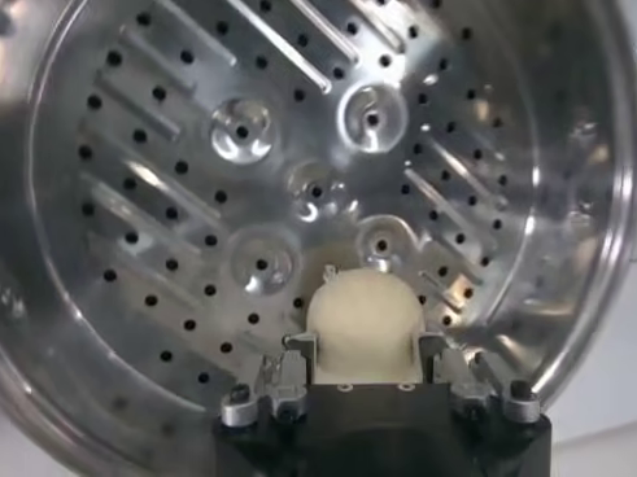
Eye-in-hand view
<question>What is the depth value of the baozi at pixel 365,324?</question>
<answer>~22.6 cm</answer>
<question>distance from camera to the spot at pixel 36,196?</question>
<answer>~20.1 cm</answer>
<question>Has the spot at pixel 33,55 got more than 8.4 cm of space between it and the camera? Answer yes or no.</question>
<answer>Yes</answer>
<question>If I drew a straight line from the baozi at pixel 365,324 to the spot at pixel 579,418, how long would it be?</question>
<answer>~39.9 cm</answer>
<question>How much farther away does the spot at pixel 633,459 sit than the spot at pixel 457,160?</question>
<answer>~24.5 cm</answer>
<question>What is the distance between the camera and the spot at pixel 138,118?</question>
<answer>~21.5 cm</answer>
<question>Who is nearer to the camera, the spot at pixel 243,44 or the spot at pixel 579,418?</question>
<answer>The spot at pixel 243,44</answer>
